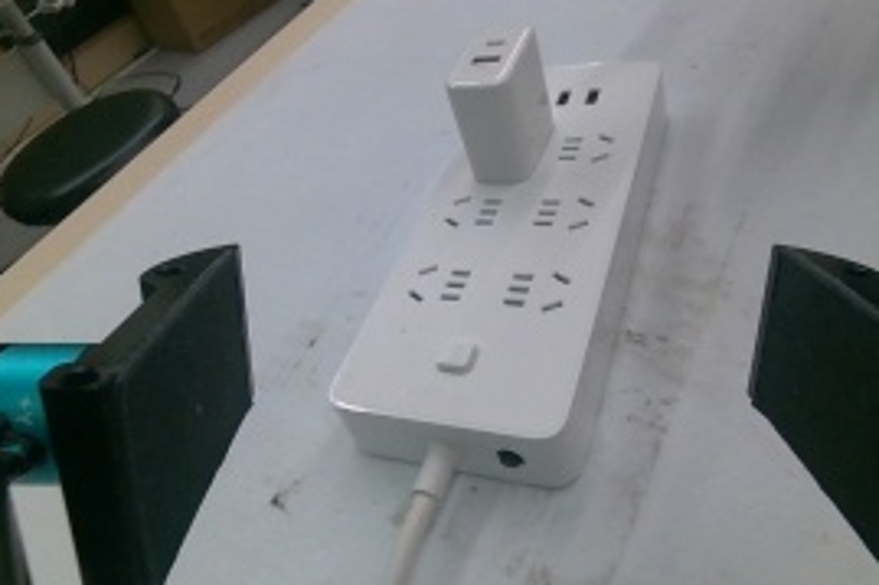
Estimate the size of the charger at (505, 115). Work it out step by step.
True size ≈ 5.8 cm
Edges: (486, 44), (523, 180)
Size in pixels = √((523 - 486)² + (180 - 44)²) = 141 px
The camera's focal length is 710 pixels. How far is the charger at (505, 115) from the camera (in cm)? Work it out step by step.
Depth = focal length · true size / size in pixels = 710 · 5.8 / 141 = 29.2 cm
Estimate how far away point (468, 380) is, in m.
0.237
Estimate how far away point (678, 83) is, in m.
0.375
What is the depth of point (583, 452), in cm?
23.3
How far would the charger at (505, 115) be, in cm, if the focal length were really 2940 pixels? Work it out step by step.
Depth = focal length · true size / size in pixels = 2940 · 5.8 / 141 = 120.9 cm
